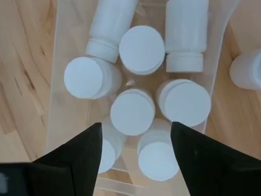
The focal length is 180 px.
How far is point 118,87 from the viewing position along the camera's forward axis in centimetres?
20.5

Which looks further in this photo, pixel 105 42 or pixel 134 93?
pixel 105 42

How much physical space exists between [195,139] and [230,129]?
6.20 inches

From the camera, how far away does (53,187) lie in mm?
46

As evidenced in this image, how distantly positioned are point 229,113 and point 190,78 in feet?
0.195

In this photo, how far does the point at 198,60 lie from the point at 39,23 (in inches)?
7.95

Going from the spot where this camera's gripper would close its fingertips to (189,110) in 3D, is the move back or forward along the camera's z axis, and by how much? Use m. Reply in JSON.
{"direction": "forward", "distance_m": 0.031}

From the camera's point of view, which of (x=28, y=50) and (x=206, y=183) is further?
(x=28, y=50)

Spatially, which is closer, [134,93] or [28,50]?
[134,93]

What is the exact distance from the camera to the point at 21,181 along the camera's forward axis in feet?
0.113

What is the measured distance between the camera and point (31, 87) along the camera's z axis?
0.236m

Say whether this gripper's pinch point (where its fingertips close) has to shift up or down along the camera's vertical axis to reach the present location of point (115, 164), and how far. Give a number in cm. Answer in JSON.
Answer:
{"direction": "down", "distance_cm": 6.8}

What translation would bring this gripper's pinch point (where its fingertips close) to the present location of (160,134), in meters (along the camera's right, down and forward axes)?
(0.020, 0.010, 0.039)

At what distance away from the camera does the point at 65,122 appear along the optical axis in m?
0.235

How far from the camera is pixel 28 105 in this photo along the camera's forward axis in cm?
23.9

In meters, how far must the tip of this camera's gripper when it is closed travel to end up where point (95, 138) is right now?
0.034

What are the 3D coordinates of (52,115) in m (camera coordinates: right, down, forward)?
(-0.107, 0.023, 0.236)

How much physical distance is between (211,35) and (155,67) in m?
0.105

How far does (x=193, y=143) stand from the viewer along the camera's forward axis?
79 millimetres

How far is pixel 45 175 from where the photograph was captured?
0.042 m

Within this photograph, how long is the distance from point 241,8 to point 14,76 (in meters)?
0.294

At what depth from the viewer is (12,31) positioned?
0.231 meters

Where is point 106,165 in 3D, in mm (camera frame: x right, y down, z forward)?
(-22, 59, 154)

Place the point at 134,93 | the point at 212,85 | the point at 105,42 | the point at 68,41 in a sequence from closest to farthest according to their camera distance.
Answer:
the point at 134,93, the point at 105,42, the point at 212,85, the point at 68,41

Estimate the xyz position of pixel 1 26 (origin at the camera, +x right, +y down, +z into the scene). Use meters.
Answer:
(-0.178, -0.098, 0.233)

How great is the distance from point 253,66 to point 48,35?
23.2cm

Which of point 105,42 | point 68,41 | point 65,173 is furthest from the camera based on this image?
point 68,41
